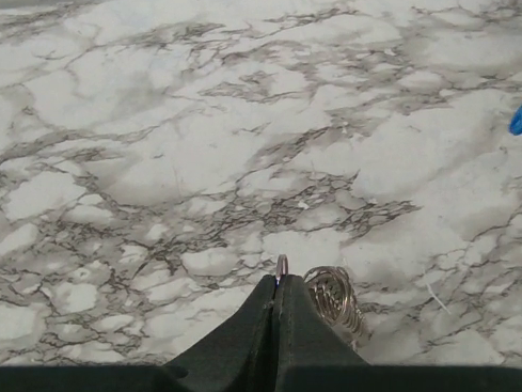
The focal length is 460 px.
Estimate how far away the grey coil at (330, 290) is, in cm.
31.8
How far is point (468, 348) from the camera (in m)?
0.308
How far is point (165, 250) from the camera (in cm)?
33.6
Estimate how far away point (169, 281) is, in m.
0.324
